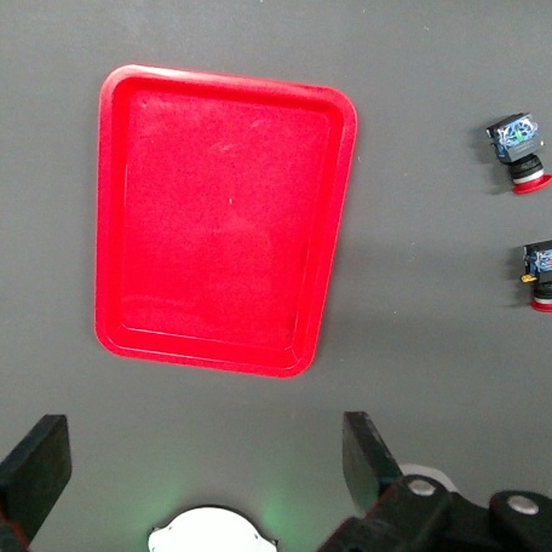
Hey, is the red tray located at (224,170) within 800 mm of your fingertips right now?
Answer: yes
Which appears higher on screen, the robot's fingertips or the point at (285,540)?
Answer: the robot's fingertips
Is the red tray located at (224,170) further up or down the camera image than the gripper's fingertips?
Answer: up
